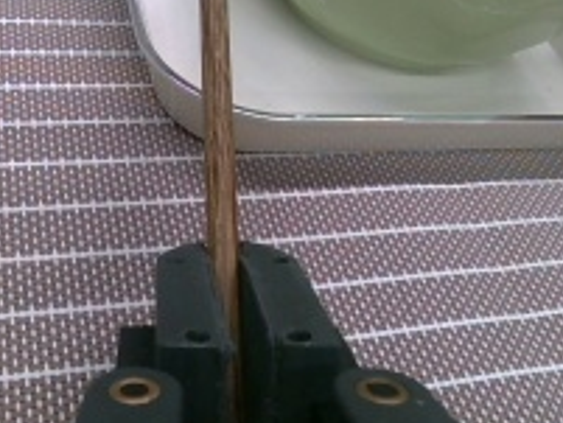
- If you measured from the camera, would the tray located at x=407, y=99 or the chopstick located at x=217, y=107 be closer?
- Weighing the tray located at x=407, y=99 against the chopstick located at x=217, y=107 for camera distance, the nearer is the chopstick.
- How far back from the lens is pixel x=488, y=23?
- Measured from the camera, pixel x=488, y=23 is 16.4 cm away.
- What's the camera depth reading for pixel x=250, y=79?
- Pixel x=250, y=79 is at a depth of 16.9 cm.
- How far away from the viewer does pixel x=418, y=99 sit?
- From the viewpoint of this photo, pixel x=418, y=99 is 18.6 cm away.
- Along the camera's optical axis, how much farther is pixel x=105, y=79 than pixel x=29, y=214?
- Along the optical axis, pixel x=105, y=79 lies beyond pixel x=29, y=214 by 3.2 cm.
